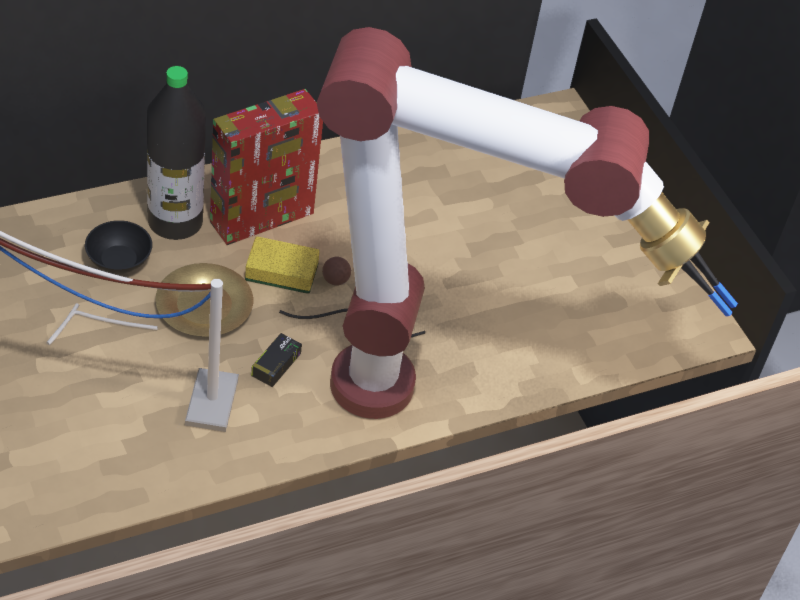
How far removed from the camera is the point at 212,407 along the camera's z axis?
2.392 meters

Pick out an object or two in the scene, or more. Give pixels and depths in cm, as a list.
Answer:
- bottle (176, 159): 248.9 cm
- ball (336, 271): 256.1 cm

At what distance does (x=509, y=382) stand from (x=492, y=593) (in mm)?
324

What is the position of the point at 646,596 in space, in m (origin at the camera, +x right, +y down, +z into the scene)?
(0.390, 0.469, 2.611)

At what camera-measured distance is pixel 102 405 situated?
239.2 centimetres

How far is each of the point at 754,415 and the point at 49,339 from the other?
1032 millimetres

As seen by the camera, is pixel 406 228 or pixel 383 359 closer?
pixel 383 359

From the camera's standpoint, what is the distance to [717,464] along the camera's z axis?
2.362 meters

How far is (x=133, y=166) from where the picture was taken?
2.948 m

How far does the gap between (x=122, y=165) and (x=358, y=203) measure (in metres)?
0.913

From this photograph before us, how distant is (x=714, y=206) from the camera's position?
8.592 ft

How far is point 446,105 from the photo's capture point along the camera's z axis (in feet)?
6.638

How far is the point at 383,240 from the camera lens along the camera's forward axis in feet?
7.176

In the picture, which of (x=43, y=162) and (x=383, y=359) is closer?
(x=383, y=359)

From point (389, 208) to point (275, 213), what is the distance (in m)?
0.518

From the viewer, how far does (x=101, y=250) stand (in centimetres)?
258.1

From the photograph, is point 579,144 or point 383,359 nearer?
point 579,144

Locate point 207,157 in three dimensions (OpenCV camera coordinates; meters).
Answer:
(-0.351, -0.260, 3.006)
